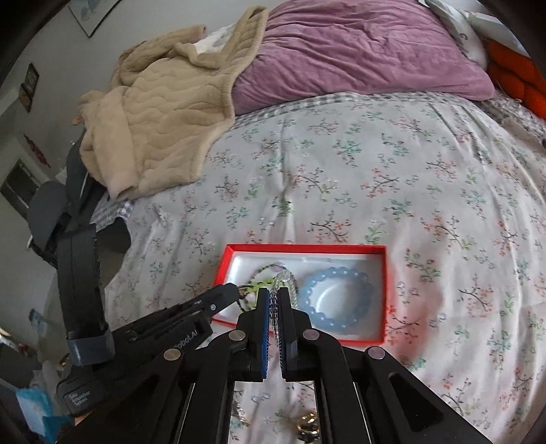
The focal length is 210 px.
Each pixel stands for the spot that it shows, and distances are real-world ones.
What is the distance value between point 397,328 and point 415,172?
0.222m

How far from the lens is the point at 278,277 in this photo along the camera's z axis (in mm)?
224

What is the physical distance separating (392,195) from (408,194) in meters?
0.024

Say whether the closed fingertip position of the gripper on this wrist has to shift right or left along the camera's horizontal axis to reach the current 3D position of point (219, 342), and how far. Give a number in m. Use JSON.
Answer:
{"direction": "left", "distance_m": 0.023}

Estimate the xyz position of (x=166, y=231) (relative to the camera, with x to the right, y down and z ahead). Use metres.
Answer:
(-0.250, -0.020, 0.441)

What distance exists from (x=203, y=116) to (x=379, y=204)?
49.9cm

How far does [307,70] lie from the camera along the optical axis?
39.9cm

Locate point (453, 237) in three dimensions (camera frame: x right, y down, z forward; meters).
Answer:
(0.224, -0.004, 0.191)

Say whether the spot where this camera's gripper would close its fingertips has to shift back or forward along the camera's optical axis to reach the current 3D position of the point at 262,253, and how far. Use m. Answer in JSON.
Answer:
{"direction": "forward", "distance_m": 0.112}

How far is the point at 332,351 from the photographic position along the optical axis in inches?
2.66

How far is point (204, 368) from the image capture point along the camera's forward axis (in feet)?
0.195

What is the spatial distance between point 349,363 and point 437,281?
19.2 centimetres

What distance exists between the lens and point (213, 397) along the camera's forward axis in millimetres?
47

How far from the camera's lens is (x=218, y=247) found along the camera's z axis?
0.320 metres

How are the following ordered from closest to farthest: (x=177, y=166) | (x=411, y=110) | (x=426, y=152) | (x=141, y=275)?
(x=426, y=152) → (x=411, y=110) → (x=141, y=275) → (x=177, y=166)

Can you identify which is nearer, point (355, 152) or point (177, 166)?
point (355, 152)

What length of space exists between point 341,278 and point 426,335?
11.4 centimetres

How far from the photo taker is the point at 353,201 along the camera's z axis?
279 millimetres

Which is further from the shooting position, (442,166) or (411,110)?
(411,110)

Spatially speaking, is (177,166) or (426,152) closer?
(426,152)

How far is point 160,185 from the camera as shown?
0.464 m

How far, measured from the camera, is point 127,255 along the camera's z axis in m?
0.520

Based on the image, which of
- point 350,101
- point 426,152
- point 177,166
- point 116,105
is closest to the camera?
point 426,152

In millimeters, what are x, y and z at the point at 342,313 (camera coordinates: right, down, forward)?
(64, 69, 182)

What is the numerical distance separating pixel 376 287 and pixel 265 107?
0.543m

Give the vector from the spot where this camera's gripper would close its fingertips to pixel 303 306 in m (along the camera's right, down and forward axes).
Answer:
(0.027, 0.028, 0.066)

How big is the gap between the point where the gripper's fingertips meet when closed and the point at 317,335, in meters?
0.054
